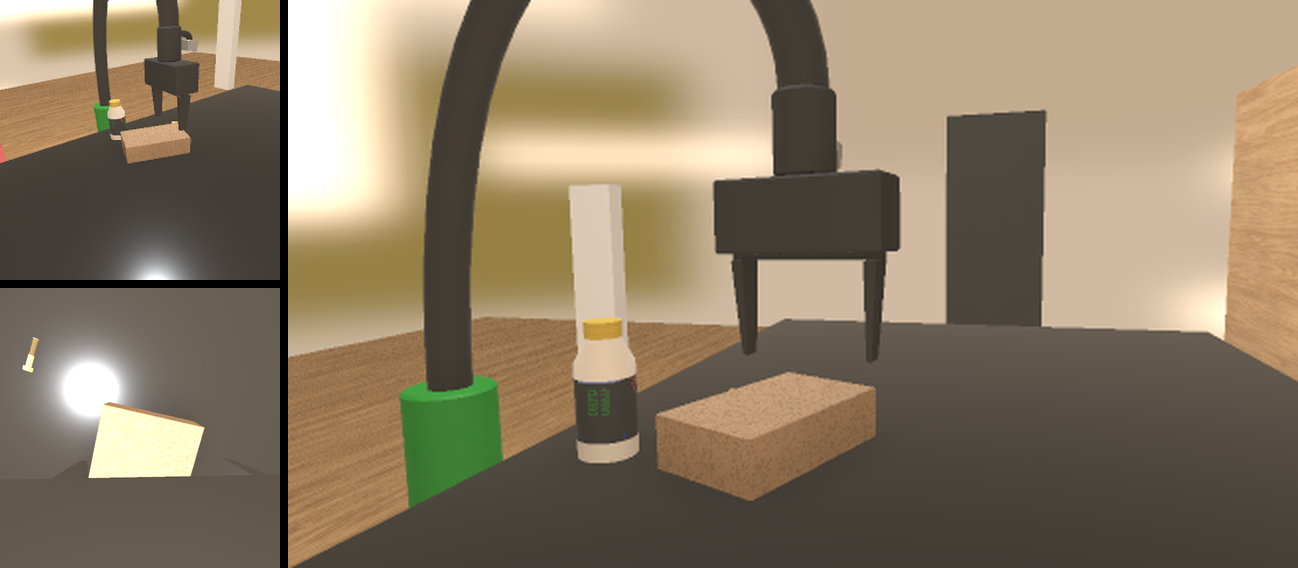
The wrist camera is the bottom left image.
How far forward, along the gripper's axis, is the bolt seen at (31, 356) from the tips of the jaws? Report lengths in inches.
2.3 in
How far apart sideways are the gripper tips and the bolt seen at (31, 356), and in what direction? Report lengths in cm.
left 12.2 cm
